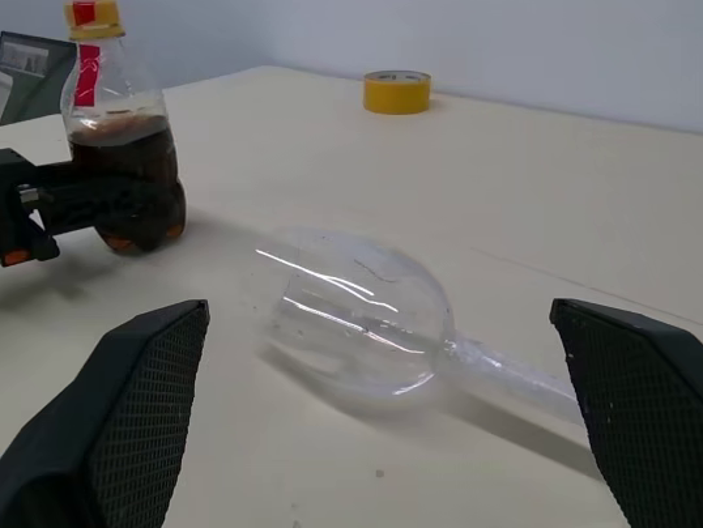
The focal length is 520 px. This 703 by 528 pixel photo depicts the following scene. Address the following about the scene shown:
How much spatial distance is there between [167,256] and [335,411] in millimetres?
197

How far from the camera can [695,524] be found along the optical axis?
0.216 feet

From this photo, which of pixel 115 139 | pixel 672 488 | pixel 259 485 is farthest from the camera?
pixel 115 139

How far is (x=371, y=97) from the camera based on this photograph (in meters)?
0.718

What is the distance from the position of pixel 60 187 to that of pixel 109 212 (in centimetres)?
3.4

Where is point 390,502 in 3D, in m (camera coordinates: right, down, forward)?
(0.016, 0.100, 0.216)

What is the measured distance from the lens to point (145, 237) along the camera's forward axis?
1.205 ft

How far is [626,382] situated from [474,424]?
7.16 inches

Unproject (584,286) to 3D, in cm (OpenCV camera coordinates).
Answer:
(15.8, 1.6, 35.8)

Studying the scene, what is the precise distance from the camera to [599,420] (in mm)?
89

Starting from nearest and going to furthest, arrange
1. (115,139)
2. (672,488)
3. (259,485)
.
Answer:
(672,488) → (259,485) → (115,139)

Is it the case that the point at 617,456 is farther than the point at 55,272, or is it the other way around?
the point at 55,272

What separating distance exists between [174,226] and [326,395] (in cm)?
19.1

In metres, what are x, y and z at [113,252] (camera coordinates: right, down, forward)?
(-0.183, -0.009, 0.389)

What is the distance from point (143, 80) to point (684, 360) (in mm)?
350

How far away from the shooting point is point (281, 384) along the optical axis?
0.274 m

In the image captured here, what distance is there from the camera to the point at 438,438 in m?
0.245

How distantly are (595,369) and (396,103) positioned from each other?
0.657m

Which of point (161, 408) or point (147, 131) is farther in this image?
point (147, 131)

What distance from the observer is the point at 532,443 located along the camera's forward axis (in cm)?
24.2

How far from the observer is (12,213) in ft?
0.966

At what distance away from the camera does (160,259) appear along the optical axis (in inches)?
15.06

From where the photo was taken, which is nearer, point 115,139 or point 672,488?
point 672,488
